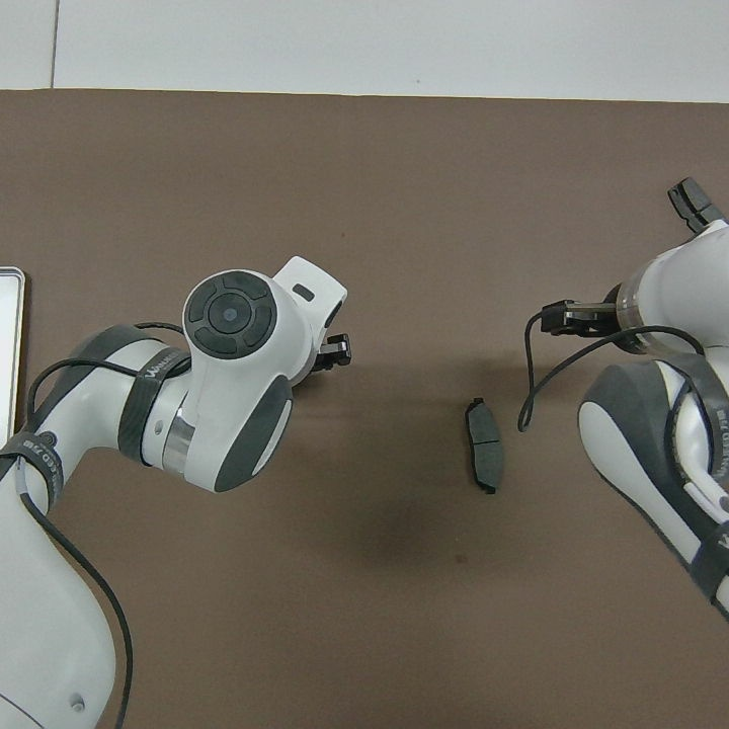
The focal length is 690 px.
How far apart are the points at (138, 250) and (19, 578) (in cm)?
56.2
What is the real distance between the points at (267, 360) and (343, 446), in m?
0.349
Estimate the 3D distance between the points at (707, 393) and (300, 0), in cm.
77.4
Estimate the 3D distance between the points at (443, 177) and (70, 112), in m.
0.505
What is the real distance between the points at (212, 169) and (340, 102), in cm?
19.5
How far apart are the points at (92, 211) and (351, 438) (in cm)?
44.6
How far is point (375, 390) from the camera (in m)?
0.881
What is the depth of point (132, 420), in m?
0.548
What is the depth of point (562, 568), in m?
0.850
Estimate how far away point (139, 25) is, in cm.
94.6
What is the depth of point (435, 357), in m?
0.884
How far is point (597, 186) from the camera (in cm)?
92.0
